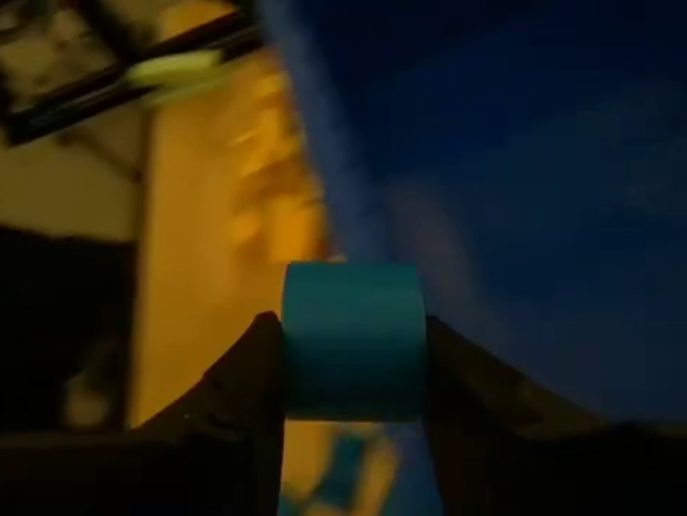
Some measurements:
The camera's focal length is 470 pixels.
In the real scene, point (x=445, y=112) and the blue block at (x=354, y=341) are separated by 425 mm, point to point.
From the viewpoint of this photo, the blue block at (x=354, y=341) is 96 mm away.
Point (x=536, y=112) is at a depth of 452 mm.
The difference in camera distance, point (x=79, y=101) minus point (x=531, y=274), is 267 mm.
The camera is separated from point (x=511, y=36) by 481 mm.
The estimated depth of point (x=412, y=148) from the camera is 470 mm.
